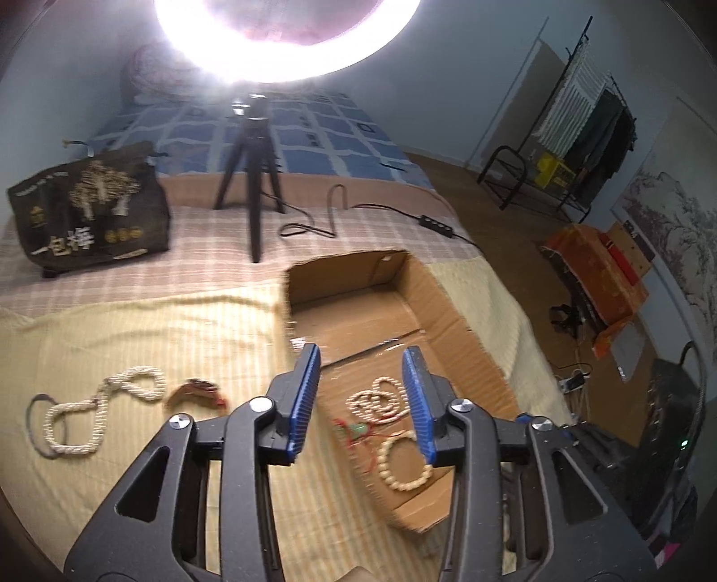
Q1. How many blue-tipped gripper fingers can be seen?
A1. There are two blue-tipped gripper fingers.

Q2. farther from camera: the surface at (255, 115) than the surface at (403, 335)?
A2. No

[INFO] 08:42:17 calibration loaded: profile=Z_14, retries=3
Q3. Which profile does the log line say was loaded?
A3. The log line says profile Z_14 was loaded.

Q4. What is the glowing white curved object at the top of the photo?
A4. It is a ring light.

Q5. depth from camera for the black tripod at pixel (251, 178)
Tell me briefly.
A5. Depth: 289 millimeters.

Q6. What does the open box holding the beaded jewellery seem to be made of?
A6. Brown cardboard

